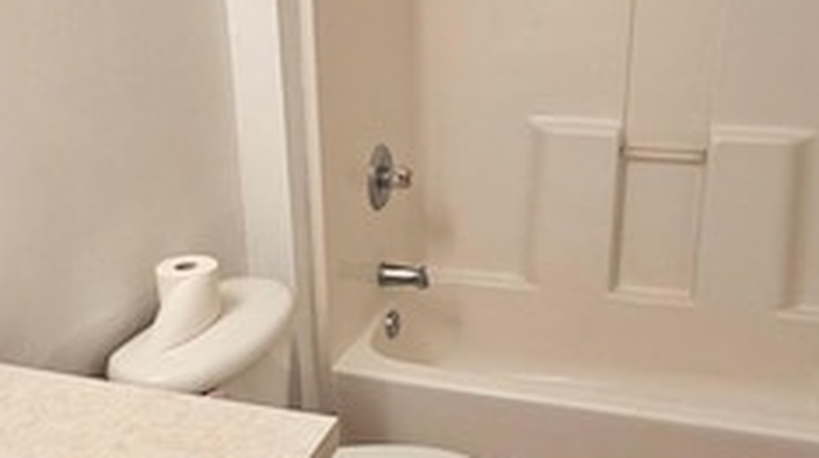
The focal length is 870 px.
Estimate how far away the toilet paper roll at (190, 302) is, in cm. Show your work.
Opposite edges: (184, 254), (184, 344)
True span ≈ 14.8 cm
Span in the image = 344 − 254 = 90 px
Depth = focal length × true span / span in the image = 870 × 14.8 / 90 = 143.1 cm
